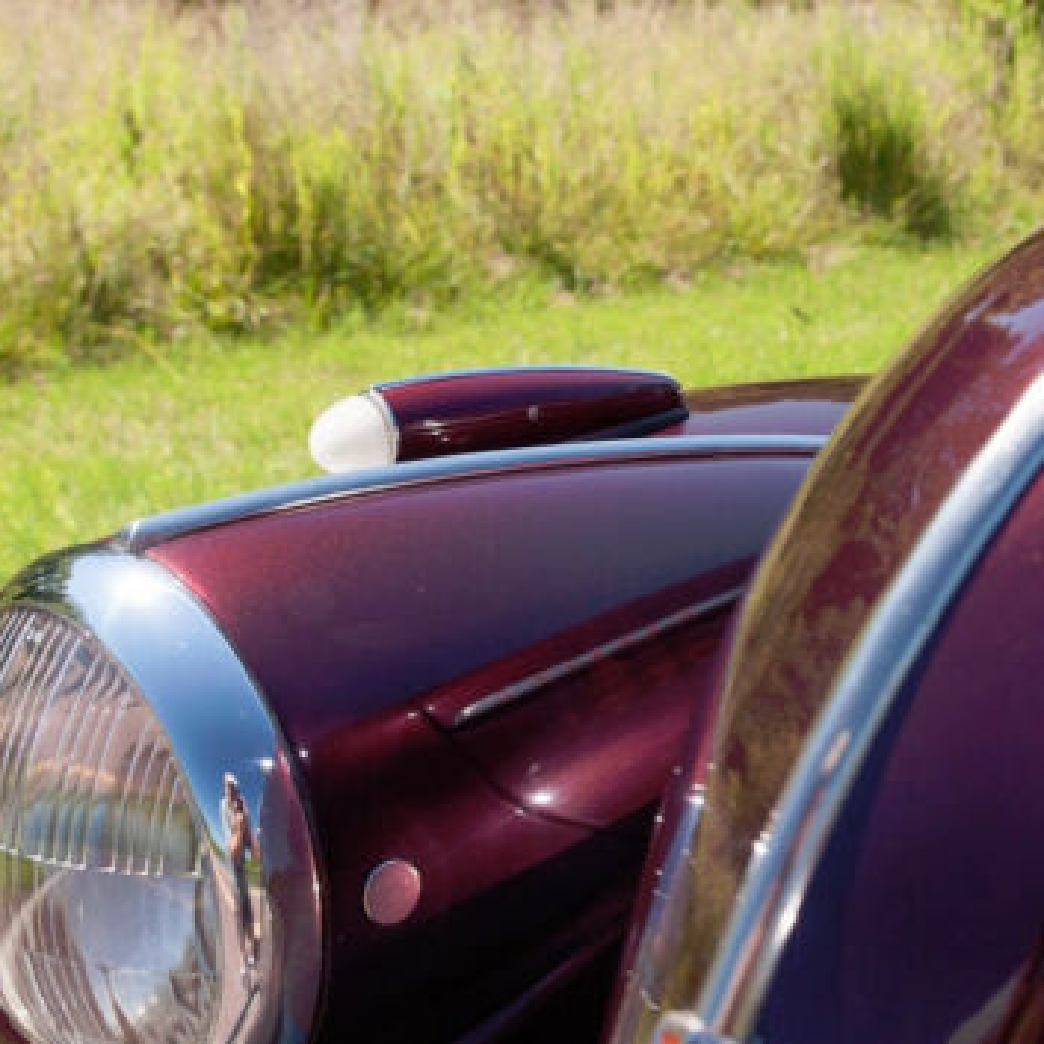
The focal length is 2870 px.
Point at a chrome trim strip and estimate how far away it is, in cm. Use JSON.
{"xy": [448, 471], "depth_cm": 126.1}
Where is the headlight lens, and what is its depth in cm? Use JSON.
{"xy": [122, 838], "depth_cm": 107.0}
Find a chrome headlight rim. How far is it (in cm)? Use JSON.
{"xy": [208, 764], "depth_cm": 105.1}
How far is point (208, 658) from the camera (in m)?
1.077
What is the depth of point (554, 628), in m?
1.175
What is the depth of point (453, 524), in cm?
121.1
